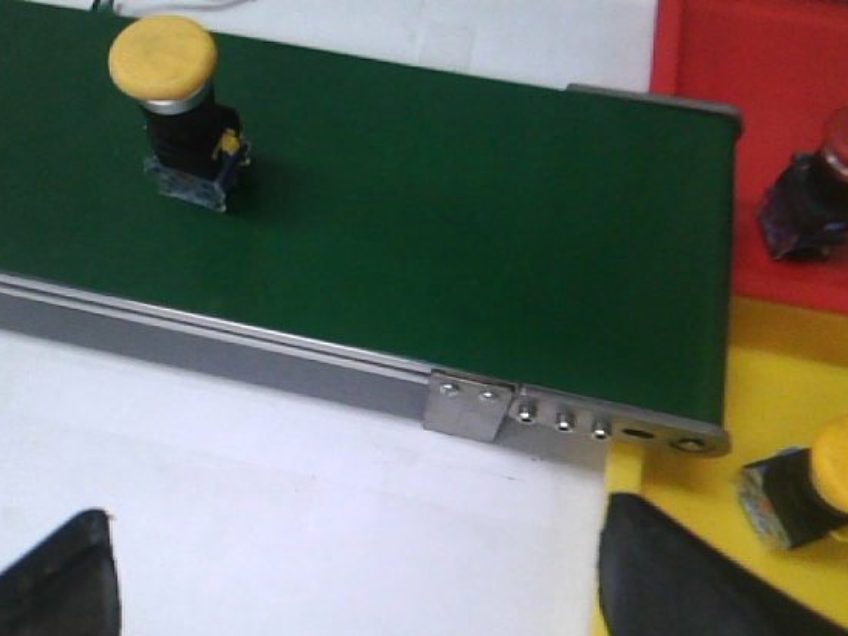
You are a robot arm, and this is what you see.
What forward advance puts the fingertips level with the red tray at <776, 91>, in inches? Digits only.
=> 14.0
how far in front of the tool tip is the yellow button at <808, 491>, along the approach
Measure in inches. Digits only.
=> 6.1
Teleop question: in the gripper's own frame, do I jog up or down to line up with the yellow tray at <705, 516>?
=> down
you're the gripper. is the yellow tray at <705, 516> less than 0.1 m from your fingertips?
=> no
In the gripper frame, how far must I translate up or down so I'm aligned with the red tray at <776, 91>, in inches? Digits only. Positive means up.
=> 2.2
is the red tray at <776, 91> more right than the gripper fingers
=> yes
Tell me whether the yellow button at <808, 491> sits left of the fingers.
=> no
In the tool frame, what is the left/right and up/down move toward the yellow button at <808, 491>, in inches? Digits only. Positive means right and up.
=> 6.6, -3.1
